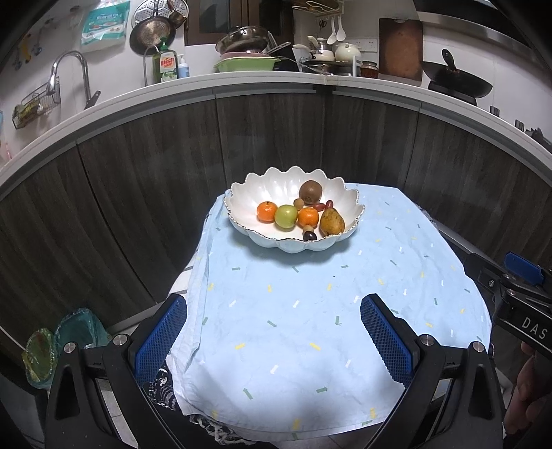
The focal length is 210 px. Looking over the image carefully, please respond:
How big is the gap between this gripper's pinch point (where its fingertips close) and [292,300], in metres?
0.20

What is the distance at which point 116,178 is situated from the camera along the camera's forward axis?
43.1 centimetres

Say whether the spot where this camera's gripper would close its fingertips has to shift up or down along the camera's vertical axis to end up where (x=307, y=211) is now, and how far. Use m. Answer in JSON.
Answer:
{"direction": "up", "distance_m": 0.082}

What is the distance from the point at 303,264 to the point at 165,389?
0.30 m

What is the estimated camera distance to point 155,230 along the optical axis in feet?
1.90

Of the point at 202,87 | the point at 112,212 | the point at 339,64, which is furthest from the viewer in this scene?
the point at 339,64

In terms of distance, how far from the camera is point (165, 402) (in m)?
0.18

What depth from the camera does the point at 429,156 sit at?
0.47 meters

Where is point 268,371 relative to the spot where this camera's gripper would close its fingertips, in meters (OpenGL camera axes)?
(-0.006, -0.135, -0.096)

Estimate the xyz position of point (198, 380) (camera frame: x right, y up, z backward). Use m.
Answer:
(-0.093, -0.181, -0.208)

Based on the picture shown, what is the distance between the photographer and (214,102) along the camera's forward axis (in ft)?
1.60

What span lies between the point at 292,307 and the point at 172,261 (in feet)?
1.74

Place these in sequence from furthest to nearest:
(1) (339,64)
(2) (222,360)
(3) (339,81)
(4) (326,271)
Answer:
(1) (339,64) → (3) (339,81) → (4) (326,271) → (2) (222,360)

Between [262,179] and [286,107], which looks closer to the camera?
[262,179]

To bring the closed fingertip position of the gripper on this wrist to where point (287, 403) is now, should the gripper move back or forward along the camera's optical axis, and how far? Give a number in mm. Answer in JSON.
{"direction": "forward", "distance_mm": 61}

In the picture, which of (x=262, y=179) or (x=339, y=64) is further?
(x=339, y=64)

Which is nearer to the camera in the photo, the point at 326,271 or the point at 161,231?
the point at 326,271

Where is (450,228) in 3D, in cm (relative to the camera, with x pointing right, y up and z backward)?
(55.5, 2.2, -49.6)

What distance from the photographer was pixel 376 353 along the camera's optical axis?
0.23 metres

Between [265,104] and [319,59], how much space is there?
0.77 meters

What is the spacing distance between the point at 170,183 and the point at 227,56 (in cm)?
66.3

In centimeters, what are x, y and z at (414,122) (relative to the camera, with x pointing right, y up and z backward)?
(41.9, 33.3, -45.9)

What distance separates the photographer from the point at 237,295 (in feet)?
1.05

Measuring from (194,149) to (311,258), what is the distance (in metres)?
0.43

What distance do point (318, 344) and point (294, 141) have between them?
679mm

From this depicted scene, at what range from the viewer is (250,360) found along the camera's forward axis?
0.780ft

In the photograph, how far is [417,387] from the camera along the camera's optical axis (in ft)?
0.14
